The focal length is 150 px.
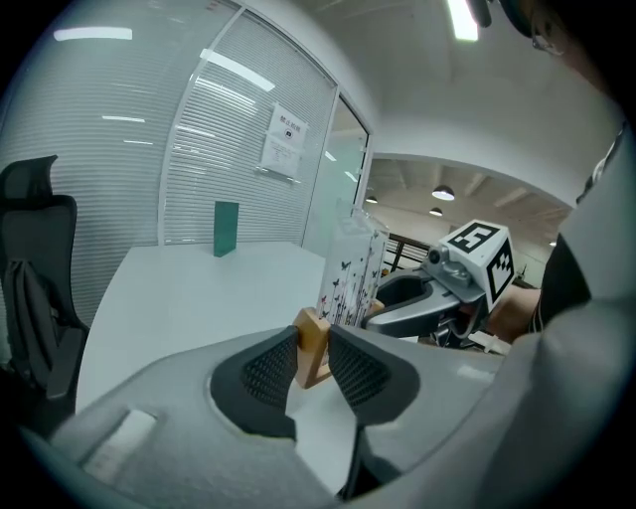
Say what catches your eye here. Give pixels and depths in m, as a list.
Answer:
- printed panel [349,277]: 0.124 m

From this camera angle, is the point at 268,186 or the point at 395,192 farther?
the point at 395,192

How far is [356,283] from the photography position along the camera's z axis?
0.430 ft

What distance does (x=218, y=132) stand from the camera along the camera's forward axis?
24.05 inches

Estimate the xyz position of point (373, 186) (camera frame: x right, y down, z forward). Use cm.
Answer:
(225.9, -259.3, 536.2)

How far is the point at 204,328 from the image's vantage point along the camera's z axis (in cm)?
27.4

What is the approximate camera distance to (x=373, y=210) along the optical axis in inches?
232.15

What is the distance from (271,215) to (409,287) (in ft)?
3.46

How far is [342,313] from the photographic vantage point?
0.398 ft

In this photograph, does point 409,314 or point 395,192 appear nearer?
point 409,314

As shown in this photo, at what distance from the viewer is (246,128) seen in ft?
2.35

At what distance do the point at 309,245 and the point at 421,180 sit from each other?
4.99 metres

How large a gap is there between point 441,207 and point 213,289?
647.9cm

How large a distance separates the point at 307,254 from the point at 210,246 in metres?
0.60

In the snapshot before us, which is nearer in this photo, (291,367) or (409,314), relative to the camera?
(291,367)

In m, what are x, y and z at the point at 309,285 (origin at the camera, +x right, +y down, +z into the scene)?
(-0.023, 0.133, 0.594)

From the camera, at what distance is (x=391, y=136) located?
5.702 feet

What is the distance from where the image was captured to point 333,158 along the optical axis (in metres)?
1.42
